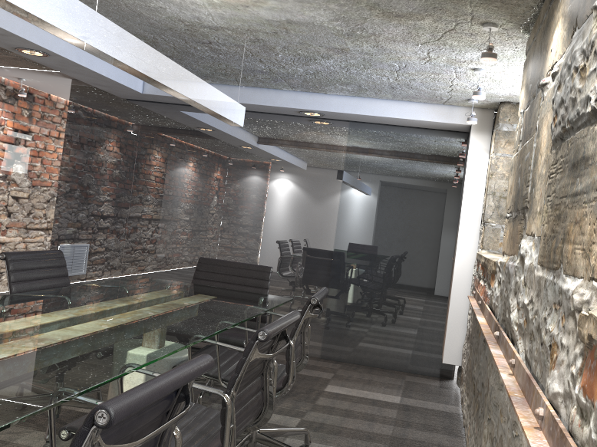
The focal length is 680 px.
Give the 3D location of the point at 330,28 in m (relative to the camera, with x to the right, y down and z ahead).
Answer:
(0.17, -1.01, 3.50)

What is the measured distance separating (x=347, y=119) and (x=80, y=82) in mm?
2506

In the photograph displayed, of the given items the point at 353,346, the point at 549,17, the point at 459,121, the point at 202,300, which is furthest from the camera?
the point at 353,346

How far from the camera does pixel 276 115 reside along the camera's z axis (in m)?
5.86

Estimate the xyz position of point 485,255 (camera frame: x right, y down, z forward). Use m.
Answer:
(1.12, 0.19, 4.06)

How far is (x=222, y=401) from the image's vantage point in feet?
6.38

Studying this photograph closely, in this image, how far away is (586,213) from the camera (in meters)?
1.36

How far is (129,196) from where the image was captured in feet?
20.1

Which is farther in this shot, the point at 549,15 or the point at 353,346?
the point at 353,346

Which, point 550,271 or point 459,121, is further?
point 459,121

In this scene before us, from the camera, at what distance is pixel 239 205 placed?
5.91m

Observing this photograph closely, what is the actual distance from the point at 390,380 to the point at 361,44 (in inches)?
105

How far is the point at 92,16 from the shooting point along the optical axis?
85.9 inches

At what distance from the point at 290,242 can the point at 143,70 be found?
3360mm

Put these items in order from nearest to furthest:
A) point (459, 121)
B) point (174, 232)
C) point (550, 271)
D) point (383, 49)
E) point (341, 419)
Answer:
point (550, 271)
point (383, 49)
point (341, 419)
point (459, 121)
point (174, 232)

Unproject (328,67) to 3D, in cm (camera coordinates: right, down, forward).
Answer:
(20, -102, 440)

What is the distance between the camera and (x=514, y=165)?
9.70 ft

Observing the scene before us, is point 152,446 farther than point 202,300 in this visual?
No

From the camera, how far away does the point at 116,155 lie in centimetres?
616

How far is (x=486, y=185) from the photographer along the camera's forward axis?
5.10 metres

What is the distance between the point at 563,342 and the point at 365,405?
315 cm

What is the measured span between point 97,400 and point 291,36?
2607 millimetres

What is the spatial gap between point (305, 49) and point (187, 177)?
233cm
